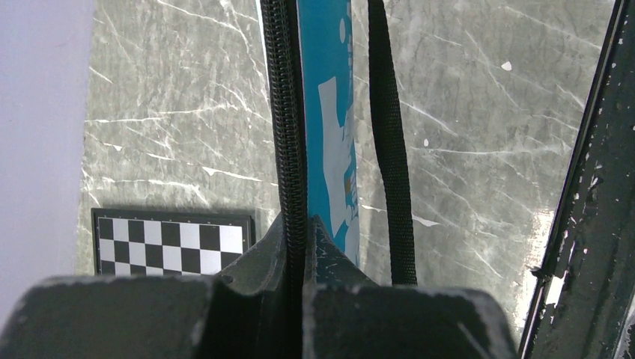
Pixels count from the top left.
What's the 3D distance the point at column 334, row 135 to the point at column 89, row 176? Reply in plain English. Roughly 0.577 m in a straight line.
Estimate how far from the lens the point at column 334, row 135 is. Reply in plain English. 0.159 m.
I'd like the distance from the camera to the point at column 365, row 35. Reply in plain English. About 0.370 m.
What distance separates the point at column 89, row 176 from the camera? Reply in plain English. It's roughly 0.565 m from the lens.
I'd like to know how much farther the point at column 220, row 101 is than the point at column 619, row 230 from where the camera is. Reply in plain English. Close to 0.158 m.
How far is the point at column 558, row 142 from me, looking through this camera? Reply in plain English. Approximately 0.308 m.
